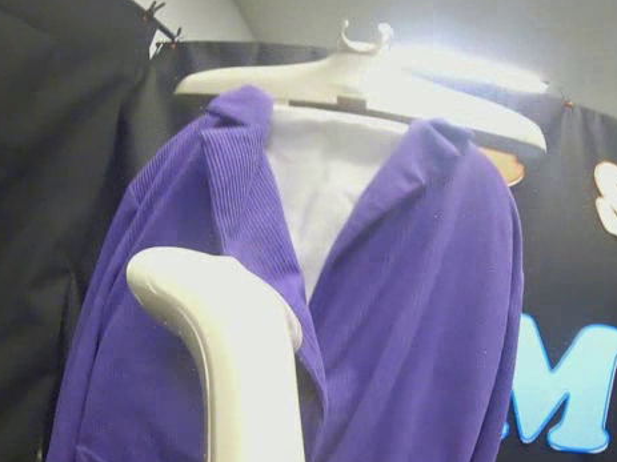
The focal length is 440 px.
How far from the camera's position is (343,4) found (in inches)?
98.13

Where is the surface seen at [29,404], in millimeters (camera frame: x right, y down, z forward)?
(-592, 401, 719)

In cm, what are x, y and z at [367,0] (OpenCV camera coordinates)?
(41.6, -171.0, 240.7)

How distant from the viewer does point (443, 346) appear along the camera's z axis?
310 millimetres

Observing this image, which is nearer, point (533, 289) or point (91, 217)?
point (533, 289)

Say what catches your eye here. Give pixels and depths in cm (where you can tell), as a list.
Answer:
- purple jacket (415, 349): 30.5 cm
- white shirt (320, 180): 38.6 cm
- white hanger (363, 89)
- garment steamer (249, 453): 9.9 cm

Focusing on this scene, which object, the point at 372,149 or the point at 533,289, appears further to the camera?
the point at 533,289

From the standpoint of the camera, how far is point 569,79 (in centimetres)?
237.5

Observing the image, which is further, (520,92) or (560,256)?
(520,92)

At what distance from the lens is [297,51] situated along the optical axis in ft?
3.553

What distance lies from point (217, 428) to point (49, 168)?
0.987 meters

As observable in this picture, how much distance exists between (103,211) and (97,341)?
29.01 inches

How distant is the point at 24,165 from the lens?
816 millimetres

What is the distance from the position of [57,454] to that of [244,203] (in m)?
0.315

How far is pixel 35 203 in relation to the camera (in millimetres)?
833

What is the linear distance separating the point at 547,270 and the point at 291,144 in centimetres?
70.7

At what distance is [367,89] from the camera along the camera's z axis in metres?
0.429

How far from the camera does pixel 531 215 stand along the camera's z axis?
893 millimetres
